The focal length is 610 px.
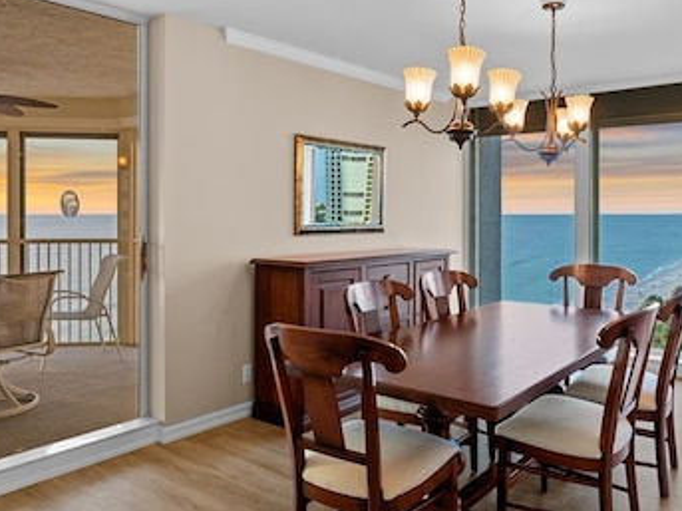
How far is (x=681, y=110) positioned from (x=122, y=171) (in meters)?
4.33

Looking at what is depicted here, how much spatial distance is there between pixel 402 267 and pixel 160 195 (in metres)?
1.83

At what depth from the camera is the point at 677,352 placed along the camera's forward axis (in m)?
2.67

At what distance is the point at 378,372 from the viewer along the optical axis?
2.21 metres

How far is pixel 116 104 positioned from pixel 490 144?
3576 mm

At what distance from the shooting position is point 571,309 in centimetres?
364

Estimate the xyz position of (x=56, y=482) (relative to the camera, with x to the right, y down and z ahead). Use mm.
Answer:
(-1393, 1121, 3232)

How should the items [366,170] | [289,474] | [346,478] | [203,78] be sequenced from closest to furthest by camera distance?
[346,478] < [289,474] < [203,78] < [366,170]

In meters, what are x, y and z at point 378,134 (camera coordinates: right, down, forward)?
(0.33, -1.03, 5.11)

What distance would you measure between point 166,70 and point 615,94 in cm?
372

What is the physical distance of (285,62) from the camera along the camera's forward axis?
4296 millimetres

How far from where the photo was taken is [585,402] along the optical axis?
2.60 meters

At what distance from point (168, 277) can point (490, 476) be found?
214 cm

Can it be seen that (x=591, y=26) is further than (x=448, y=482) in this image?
Yes

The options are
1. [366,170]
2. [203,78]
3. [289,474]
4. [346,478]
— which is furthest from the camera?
[366,170]

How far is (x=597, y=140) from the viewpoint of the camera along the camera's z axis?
5.22m

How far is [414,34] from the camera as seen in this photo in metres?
3.88

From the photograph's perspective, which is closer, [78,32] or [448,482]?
[448,482]

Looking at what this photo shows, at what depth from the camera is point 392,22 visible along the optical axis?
365 centimetres

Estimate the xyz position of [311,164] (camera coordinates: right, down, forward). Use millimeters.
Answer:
(-203, -678, 4512)

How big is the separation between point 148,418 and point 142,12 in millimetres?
2376

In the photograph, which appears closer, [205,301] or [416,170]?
[205,301]

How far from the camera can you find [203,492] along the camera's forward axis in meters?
3.05
